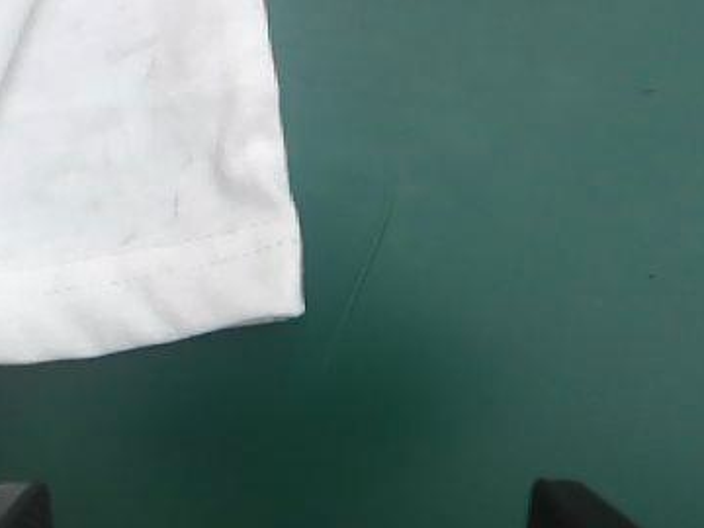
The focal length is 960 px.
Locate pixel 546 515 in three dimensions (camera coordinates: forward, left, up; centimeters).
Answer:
(11.3, -2.2, -2.9)

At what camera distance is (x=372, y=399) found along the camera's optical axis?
0.213 metres

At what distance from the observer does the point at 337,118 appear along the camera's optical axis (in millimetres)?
210

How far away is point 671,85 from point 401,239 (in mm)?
66

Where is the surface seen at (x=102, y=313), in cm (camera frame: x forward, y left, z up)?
(19.8, 5.2, -1.0)

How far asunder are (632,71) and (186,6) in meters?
0.096

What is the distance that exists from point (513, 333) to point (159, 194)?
0.271 feet

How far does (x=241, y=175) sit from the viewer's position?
205 millimetres

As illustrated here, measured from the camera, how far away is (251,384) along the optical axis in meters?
0.210

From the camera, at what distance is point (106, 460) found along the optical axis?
208 millimetres

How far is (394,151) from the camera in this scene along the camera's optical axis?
0.212 metres

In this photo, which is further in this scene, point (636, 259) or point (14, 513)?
point (636, 259)

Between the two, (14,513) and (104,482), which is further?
(104,482)

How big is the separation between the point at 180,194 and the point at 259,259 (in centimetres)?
2.2

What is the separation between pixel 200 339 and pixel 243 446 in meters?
0.026

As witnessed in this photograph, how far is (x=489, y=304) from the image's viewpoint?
21.5 centimetres

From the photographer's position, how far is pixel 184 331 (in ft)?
0.660

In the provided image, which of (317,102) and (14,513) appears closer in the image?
(14,513)

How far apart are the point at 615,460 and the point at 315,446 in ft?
0.216

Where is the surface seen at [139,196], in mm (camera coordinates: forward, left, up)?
(203, 45, 14)

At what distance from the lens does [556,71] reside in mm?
214
